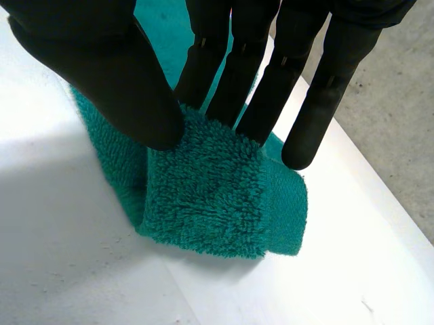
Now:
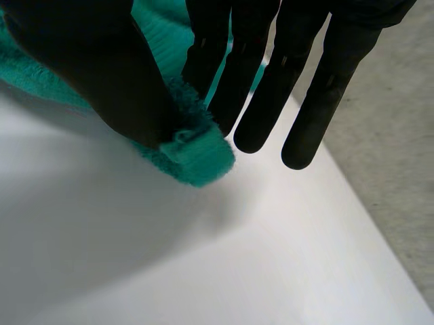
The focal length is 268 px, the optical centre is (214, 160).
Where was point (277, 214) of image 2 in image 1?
[332, 211]
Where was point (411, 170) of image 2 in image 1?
[421, 144]
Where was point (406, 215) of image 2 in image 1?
[418, 183]
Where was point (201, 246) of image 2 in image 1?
[301, 250]
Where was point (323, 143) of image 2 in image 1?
[340, 125]
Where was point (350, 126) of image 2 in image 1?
[365, 109]
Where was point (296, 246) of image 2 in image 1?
[349, 233]
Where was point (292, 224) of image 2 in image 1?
[342, 215]
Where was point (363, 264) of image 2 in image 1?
[391, 233]
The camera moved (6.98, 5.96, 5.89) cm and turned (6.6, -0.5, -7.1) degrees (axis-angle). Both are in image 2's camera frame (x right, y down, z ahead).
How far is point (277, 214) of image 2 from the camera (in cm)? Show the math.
Match in image 1: (332, 211)
Lens distortion: small
Corrected for the turn = (332, 211) rotated by (-6.6, 0.5, 7.1) degrees = (329, 259)
Shift in x = 329 - 277 = 52 px
Pixels from centre = 329 - 214 = 115 px
Depth = (focal length * move right - pixels from centre * move ahead) / shift = (268 * 6.98 - 115 * 5.89) / 52 = (1870.64 - 677.35) / 52 = 1193.29 / 52 = 22.9 cm
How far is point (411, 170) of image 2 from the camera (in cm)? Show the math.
Match in image 1: (421, 144)
Lens distortion: small
Corrected for the turn = (421, 144) rotated by (-6.6, 0.5, 7.1) degrees = (424, 201)
Shift in y = 201 - 170 = 31 px
Pixels from centre = 201 - 160 = 41 px
Depth = (focal length * move down - pixels from centre * move ahead) / shift = (268 * 5.96 - 41 * 5.89) / 31 = (1597.28 - 241.49) / 31 = 1355.79 / 31 = 43.7 cm
